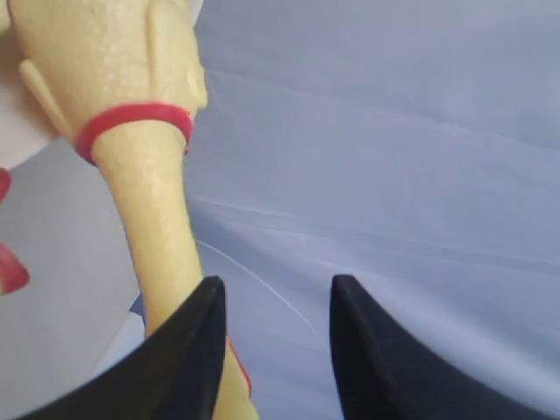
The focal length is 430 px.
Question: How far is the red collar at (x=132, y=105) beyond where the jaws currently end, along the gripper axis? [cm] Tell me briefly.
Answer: Approximately 8.1 cm.

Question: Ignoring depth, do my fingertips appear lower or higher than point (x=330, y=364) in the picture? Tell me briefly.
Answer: The fingertips are higher in the picture.

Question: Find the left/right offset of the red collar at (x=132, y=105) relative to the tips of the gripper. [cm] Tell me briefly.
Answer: From here, 5.9 cm to the left.

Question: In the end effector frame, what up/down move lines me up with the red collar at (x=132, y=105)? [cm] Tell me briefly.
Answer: Around 4.3 cm up, I think.

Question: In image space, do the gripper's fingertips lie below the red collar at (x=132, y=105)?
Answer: Yes.

